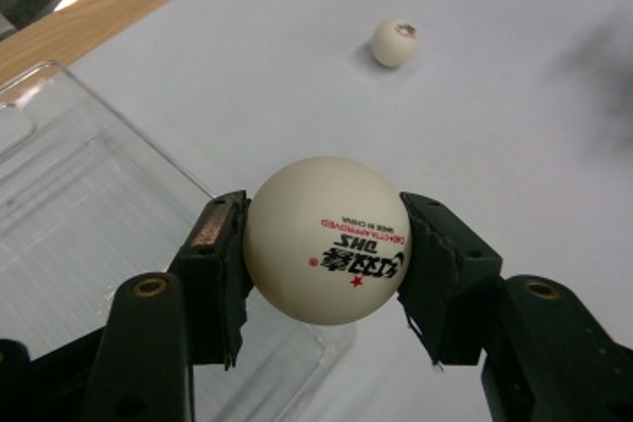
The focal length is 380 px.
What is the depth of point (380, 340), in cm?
25.4
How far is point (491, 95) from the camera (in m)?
0.343
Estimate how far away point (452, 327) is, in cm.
6.5
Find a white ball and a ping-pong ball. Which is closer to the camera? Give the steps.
White ball: pixel (394, 46), depth: about 32.3 cm
Ping-pong ball: pixel (326, 240), depth: about 6.9 cm
Depths: 6.9 < 32.3
Closer to the camera: ping-pong ball
